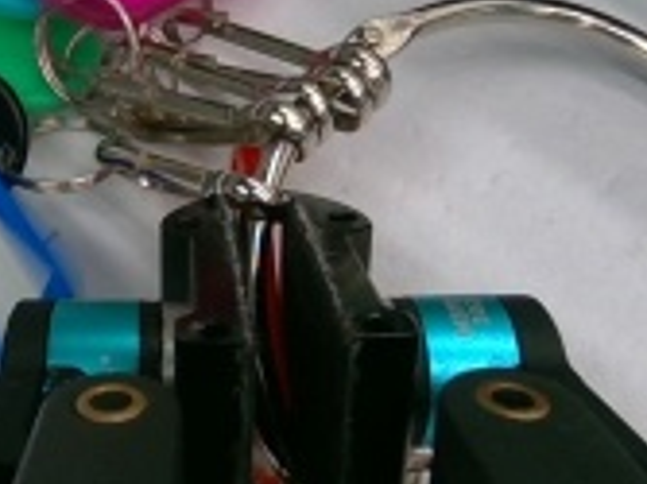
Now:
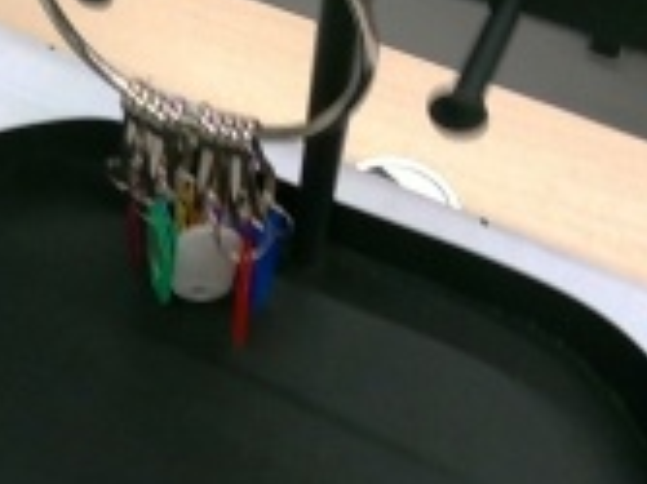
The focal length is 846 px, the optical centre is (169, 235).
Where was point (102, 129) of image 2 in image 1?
out of view
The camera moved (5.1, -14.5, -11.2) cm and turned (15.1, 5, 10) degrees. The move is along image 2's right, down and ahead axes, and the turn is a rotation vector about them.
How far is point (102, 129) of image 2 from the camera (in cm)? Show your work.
In image 1: out of view, so can't triangulate
Estimated depth ~ 32.3 cm
